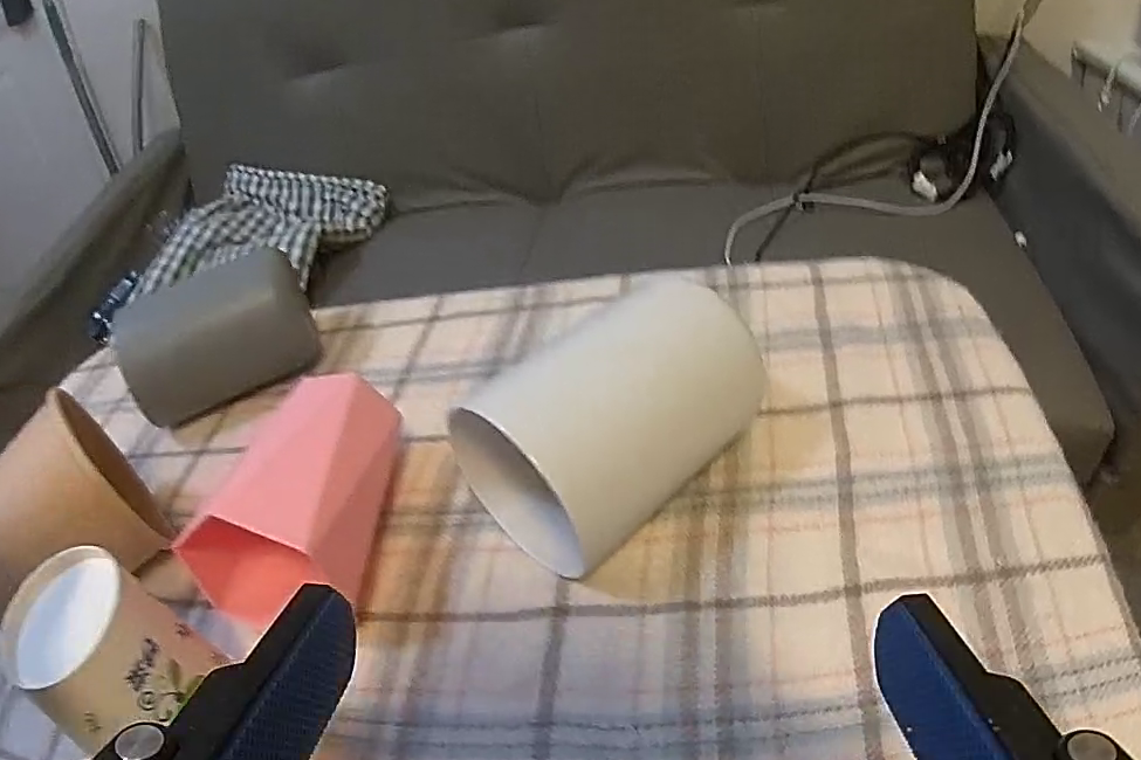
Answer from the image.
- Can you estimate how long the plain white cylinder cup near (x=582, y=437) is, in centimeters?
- 11.7 centimetres
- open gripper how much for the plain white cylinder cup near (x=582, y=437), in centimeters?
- 6.5 centimetres
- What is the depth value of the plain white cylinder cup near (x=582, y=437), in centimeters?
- 21.5 centimetres
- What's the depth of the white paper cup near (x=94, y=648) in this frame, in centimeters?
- 14.8 centimetres
